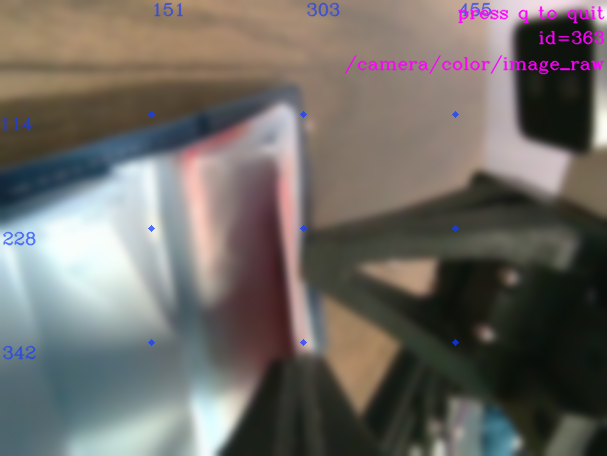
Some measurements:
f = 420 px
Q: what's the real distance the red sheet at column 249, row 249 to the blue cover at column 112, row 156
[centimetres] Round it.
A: 4 cm
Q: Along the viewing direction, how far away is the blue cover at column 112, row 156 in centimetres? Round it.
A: 8 cm
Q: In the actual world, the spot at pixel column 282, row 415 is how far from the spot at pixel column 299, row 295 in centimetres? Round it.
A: 7 cm
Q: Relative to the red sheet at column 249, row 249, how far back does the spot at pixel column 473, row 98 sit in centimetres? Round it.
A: 35 cm
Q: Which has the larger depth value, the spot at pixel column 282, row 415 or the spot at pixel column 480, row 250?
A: The spot at pixel column 480, row 250
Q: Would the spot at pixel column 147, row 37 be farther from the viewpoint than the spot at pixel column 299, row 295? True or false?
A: False
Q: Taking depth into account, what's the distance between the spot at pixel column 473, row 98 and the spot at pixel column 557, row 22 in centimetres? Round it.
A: 37 cm
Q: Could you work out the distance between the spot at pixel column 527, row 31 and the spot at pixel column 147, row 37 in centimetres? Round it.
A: 12 cm
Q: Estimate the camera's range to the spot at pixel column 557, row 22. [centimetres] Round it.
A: 13 cm
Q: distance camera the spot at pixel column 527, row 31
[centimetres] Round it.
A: 14 cm
